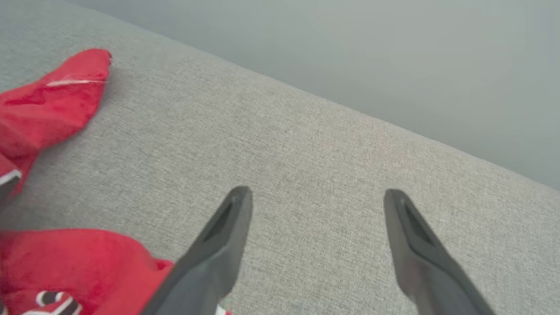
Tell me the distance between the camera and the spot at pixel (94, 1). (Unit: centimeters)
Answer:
59.1 centimetres.
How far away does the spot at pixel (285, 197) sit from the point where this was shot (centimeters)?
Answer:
Roughly 22.8 centimetres.
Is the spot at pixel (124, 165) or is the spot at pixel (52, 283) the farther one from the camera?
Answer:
Farther: the spot at pixel (124, 165)
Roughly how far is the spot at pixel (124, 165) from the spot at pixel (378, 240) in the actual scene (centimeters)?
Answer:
Approximately 17.3 centimetres.
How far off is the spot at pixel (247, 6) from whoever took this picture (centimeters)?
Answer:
Depth: 46.1 centimetres.
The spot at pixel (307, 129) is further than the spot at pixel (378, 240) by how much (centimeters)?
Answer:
About 5.4 centimetres further away.
